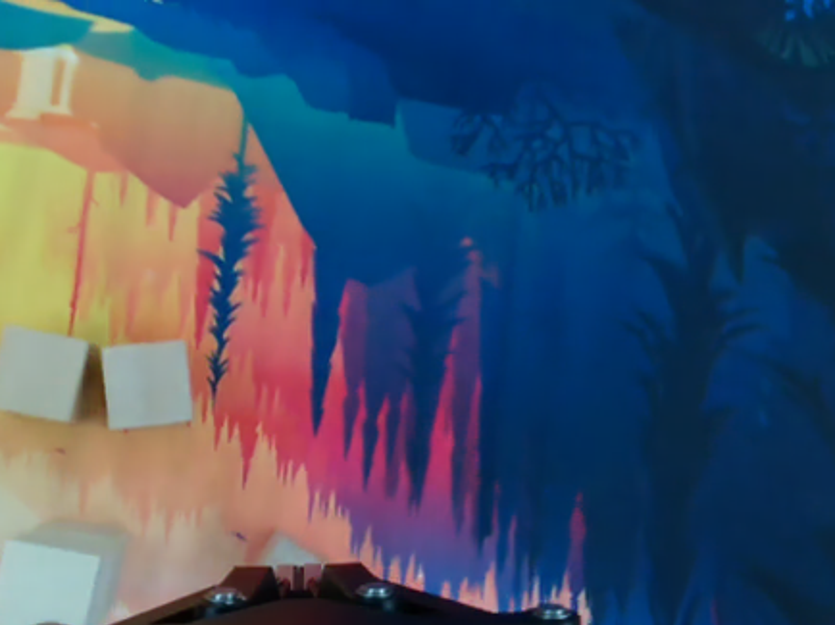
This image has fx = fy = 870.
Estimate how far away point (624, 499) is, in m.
0.36
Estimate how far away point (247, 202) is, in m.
0.35
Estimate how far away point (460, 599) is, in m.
0.35
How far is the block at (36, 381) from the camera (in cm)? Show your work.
Real size ~ 3.0 cm
Edge pixels: (29, 416), (47, 333)
Size in the image = sqrt((47 - 29)**2 + (416 - 333)**2) = 85 px
Distance from the camera = focal length * real size / size in the image = 870 * 3.0 / 85 = 30.7 cm
